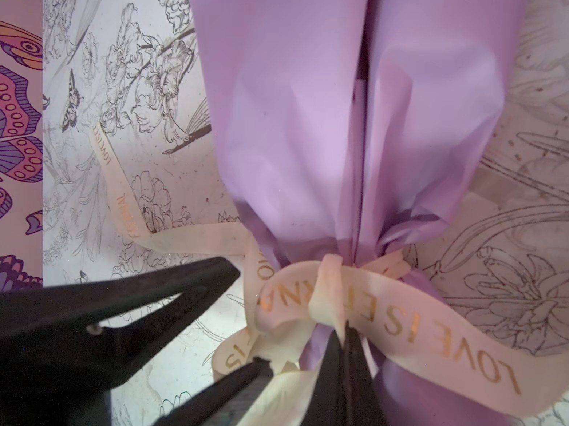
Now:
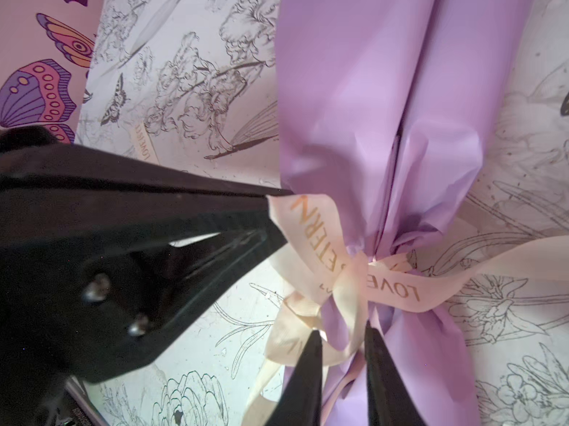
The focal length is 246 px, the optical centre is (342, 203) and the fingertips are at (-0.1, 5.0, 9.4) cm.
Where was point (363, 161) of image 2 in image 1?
[313, 128]
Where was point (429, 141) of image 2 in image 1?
[413, 81]
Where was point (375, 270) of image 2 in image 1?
[359, 282]
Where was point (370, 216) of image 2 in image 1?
[340, 209]
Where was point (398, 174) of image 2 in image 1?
[370, 139]
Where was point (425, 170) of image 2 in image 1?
[411, 127]
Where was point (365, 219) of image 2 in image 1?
[334, 214]
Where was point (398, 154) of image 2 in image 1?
[367, 107]
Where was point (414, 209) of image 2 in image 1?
[403, 190]
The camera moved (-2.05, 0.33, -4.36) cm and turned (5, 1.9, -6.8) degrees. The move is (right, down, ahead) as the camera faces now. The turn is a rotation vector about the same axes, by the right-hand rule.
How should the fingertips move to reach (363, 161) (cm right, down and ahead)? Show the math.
Match in image 1: (313, 128)
Lens distortion: small
With the camera's turn undone = (313, 128) rotated by (-5, -1.9, 6.8) degrees = (313, 147)
Disparity in x = 313 - 363 = -50 px
Pixels from centre = 313 - 342 = -29 px
Depth = (focal length * move right - pixels from centre * move ahead) / disparity = (246 * (-2.05) - (-29) * (-4.36)) / (-50) = (-504.3 - 126.44) / (-50) = -630.74 / (-50) = 12.6 cm
Right of the camera ~ 1.1 cm
Down from the camera ~ -2.0 cm
Offset = (right, down, depth) - fingertips = (1.1, -2.0, 12.6) - (-0.1, 5.0, 9.4) = (1.2, -7.0, 3.2) cm
If I closed now, would that point be between the fingertips? no
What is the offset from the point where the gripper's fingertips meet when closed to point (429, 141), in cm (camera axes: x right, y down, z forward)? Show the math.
Match in image 1: (413, 81)
Lens distortion: small
With the camera's turn undone = (413, 81) rotated by (-5, -1.9, 6.8) degrees = (414, 116)
Disparity in y = 116 - 141 = -25 px
Pixels from centre = 116 - 203 = -87 px
Depth = (focal length * move down - pixels from centre * move ahead) / disparity = (246 * 0.33 - (-87) * (-4.36)) / (-25) = (81.18 - 379.32) / (-25) = -298.14 / (-25) = 11.9 cm
Right of the camera ~ 4.2 cm
Down from the camera ~ -2.8 cm
Offset = (right, down, depth) - fingertips = (4.2, -2.8, 11.9) - (-0.1, 5.0, 9.4) = (4.3, -7.8, 2.5) cm
If I closed now, would that point be between the fingertips? no
